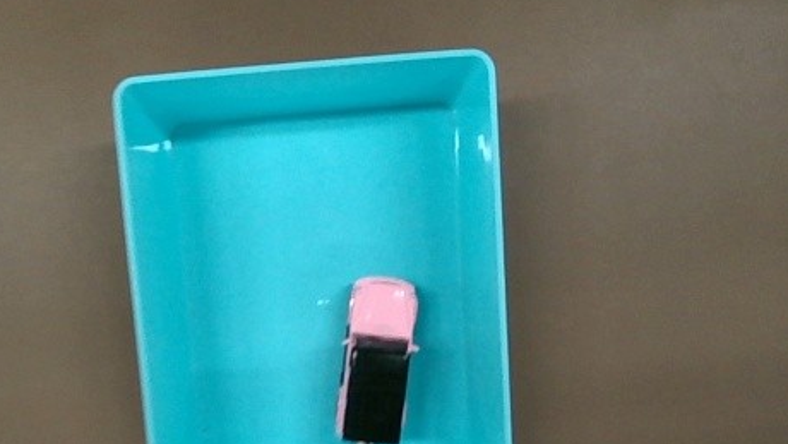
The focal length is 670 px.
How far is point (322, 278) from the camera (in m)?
0.531
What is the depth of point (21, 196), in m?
0.528
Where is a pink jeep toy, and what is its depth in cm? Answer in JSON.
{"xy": [377, 359], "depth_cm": 48.0}
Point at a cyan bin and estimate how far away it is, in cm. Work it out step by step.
Position in the image: (304, 66)
Edges: (134, 317), (507, 295)
Span in the image = sqrt((507 - 134)^2 + (317 - 295)^2) = 374 px
Real span ≈ 24.3 cm
Depth = focal length * real span / span in the image = 670 * 24.3 / 374 = 43.5 cm
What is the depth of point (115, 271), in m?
0.533
